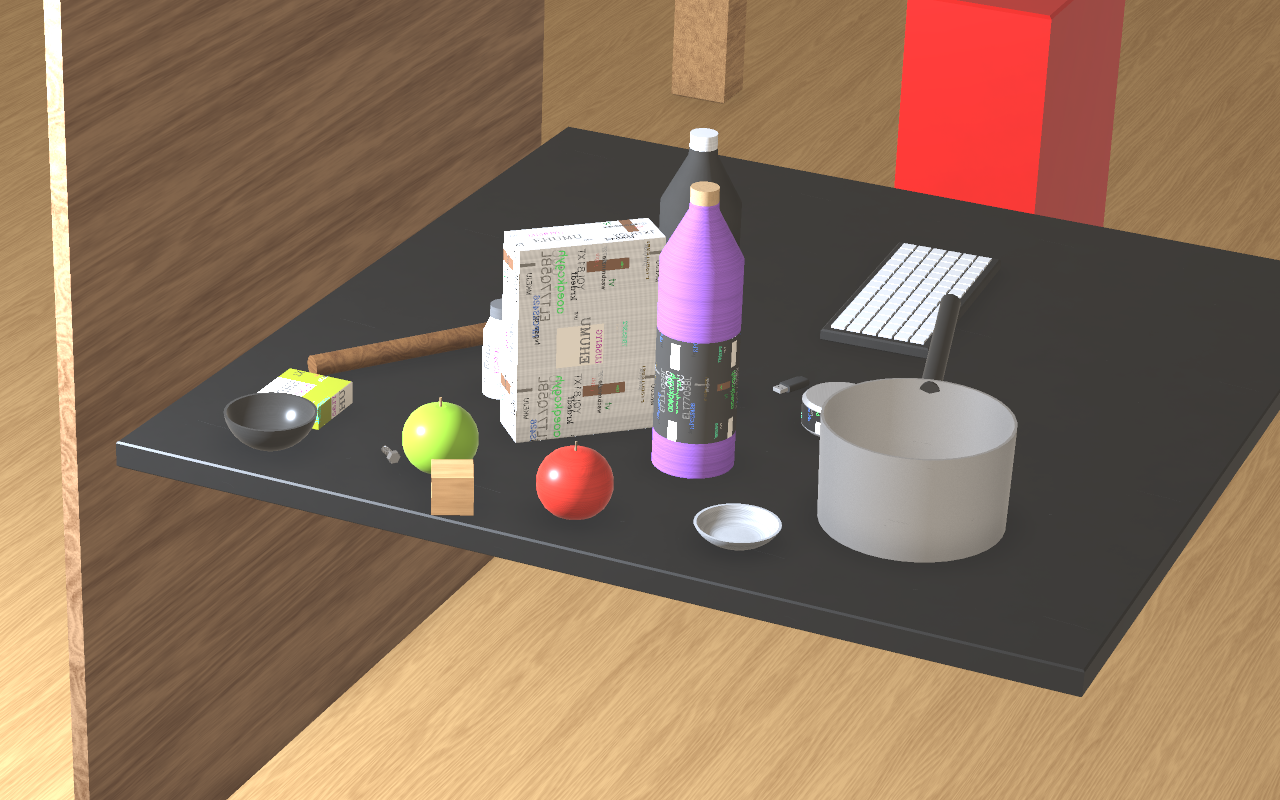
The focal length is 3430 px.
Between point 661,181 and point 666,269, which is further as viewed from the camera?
point 661,181

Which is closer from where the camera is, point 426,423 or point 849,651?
point 426,423

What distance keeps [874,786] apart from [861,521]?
856 millimetres

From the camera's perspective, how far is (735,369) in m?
3.58

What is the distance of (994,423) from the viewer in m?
3.54

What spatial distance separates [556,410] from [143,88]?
55.4 cm

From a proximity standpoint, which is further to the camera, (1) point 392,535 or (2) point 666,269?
(1) point 392,535

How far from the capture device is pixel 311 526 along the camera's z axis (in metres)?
4.21

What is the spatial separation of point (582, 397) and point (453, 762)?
0.75m

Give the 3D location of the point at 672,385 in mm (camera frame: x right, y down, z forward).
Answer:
(34, -15, 3569)

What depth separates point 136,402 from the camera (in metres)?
3.75

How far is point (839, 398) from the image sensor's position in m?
3.54

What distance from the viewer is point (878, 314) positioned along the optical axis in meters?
3.98

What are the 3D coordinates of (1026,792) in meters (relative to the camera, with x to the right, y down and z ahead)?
(0.476, 0.483, 4.224)

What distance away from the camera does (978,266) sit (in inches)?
162.48

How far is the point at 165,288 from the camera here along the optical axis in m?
3.76

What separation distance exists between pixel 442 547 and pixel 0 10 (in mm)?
2663
